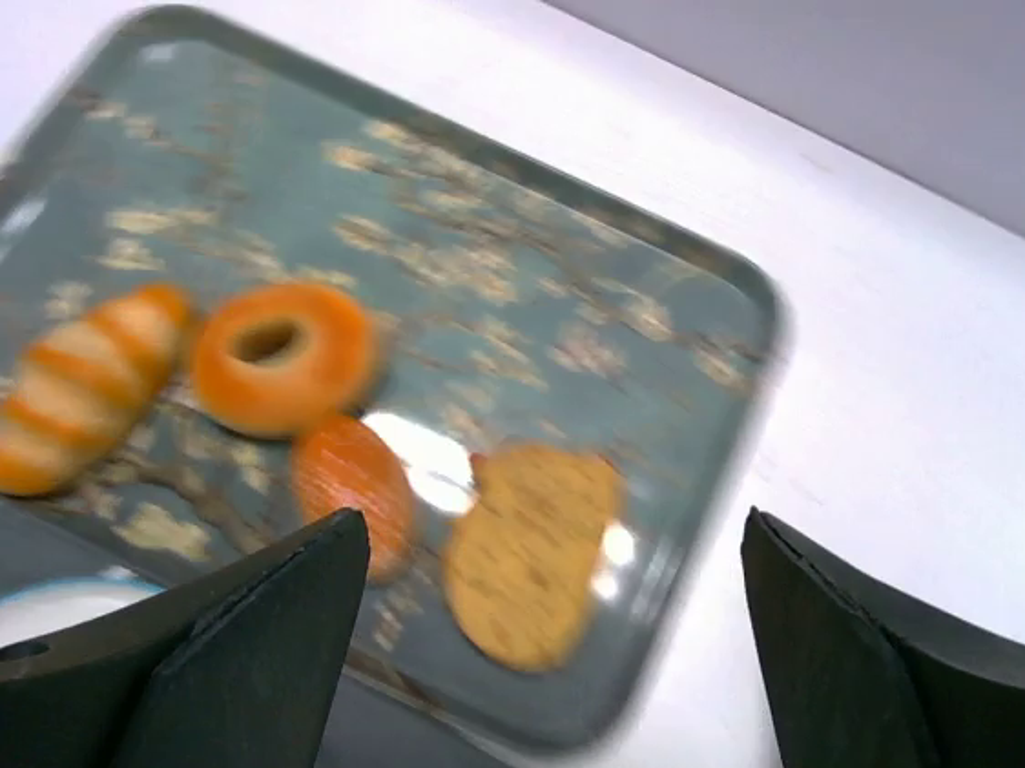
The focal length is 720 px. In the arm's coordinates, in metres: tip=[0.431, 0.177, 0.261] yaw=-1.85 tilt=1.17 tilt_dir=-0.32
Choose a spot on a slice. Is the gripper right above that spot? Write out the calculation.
Slice: at (529, 553)
Where the gripper would land: (532, 600)
Error right in the picture ≈ -0.001 m
Error up in the picture ≈ 0.023 m
Picture right, in the arm's axes = (cos(yaw), sin(yaw)) = (cos(-1.85), sin(-1.85)) = (-0.276, -0.961)
Picture up, in the arm's axes = (-sin(yaw), cos(yaw)) = (0.961, -0.276)
Move = error right × picture right + error up × picture up = -0.001 × (-0.276, -0.961) + 0.023 × (0.961, -0.276) = (0.022, -0.005) m
Target = tip + move = (0.431, 0.177) + (0.022, -0.005) = (0.453, 0.172) m
Length of the move = √(0.022² + (-0.005)²) = 0.023 m
Lined up (within 0.02 m)? 0.023 ≥ 0.02, so no
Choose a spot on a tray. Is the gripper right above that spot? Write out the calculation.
Tray: at (712, 347)
Where the gripper would land: (532, 600)
Error right in the picture ≈ 0.104 m
Error up in the picture ≈ 0.150 m
Picture right, in the arm's axes = (cos(yaw), sin(yaw)) = (cos(-1.85), sin(-1.85)) = (-0.276, -0.961)
Picture up, in the arm's axes = (-sin(yaw), cos(yaw)) = (0.961, -0.276)
Move = error right × picture right + error up × picture up = 0.104 × (-0.276, -0.961) + 0.150 × (0.961, -0.276) = (0.115, -0.141) m
Target = tip + move = (0.431, 0.177) + (0.115, -0.141) = (0.546, 0.036) m
Length of the move = √(0.115² + (-0.141)²) = 0.182 m
Lined up (within 0.02 m)? 0.182 ≥ 0.02, so no
